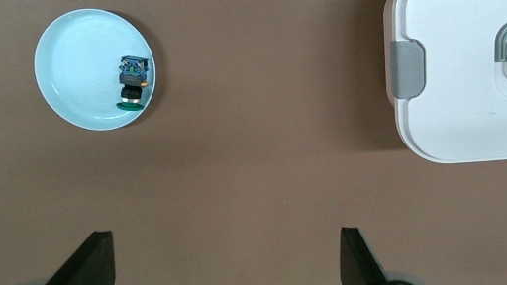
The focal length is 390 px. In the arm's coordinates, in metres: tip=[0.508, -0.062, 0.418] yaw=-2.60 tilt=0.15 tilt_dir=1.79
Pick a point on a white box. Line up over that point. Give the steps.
White box: at (488, 47)
Spot straight below the gripper: (260, 67)
Gap right in the picture ≈ 0.251 m
Gap up in the picture ≈ 0.045 m
Picture right, in the arm's axes = (cos(yaw), sin(yaw)) = (cos(-2.60), sin(-2.60)) = (-0.857, -0.516)
Picture up, in the arm's axes = (-sin(yaw), cos(yaw)) = (0.516, -0.857)
Move = gap right × picture right + gap up × picture up = 0.251 × (-0.857, -0.516) + 0.045 × (0.516, -0.857) = (-0.192, -0.168) m
New position = tip + move = (0.508, -0.062) + (-0.192, -0.168) = (0.316, -0.230) m
Distance to move = √((-0.192)² + (-0.168)²) = 0.255 m
Lined up to begin with (within 0.02 m)? 0.255 ≥ 0.02, so no
